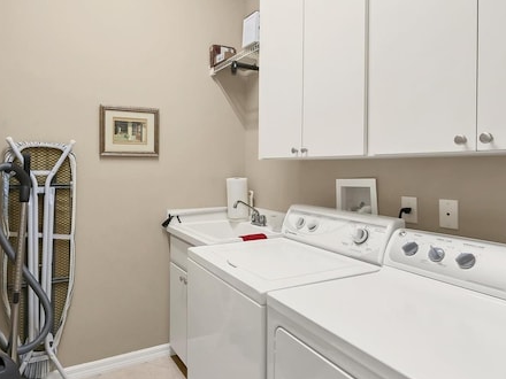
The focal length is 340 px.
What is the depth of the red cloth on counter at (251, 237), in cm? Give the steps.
Edge pixels: (239, 237), (266, 235)
Physical size ≈ 14.4 cm
Size in pixels = √((266 − 239)² + (237 − 235)²) = 27 px
Depth = focal length × physical size / size in pixels = 340 × 14.4 / 27 = 181.3 cm
